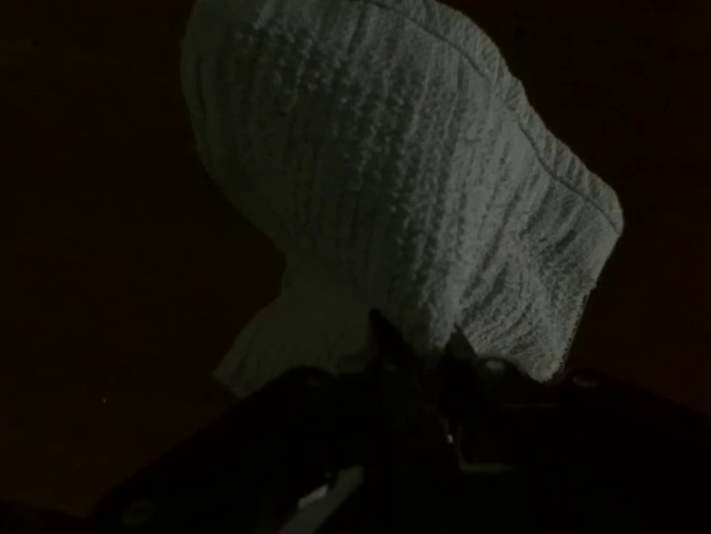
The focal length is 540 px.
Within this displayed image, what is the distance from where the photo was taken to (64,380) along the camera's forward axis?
0.425 m

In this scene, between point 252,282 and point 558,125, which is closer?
point 558,125

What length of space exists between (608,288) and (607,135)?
0.342 ft

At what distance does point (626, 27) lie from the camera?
35.0 cm

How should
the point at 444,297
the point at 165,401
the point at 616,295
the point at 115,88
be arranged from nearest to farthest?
the point at 444,297
the point at 115,88
the point at 616,295
the point at 165,401

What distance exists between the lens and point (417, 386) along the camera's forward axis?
0.119m

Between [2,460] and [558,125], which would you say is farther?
[2,460]

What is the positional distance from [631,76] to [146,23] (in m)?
0.314

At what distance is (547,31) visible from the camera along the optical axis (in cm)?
35.1

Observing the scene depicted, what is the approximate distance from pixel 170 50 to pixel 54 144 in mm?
110

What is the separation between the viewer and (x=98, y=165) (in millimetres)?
378

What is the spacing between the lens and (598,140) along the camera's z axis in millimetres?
367

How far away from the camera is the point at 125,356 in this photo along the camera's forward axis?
417mm

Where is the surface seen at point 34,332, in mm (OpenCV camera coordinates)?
(-256, 52, 414)

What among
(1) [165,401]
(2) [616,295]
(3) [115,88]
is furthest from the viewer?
(1) [165,401]

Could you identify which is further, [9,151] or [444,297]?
[9,151]

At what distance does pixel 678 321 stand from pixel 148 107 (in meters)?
0.398

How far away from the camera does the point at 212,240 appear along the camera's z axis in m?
0.390

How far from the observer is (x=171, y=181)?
38.0 cm

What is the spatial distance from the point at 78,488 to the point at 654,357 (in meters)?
0.472

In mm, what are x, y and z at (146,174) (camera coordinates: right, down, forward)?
(-150, -66, 379)

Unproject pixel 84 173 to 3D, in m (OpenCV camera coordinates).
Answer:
(-0.196, -0.067, 0.379)

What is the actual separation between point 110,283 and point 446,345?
33.1cm
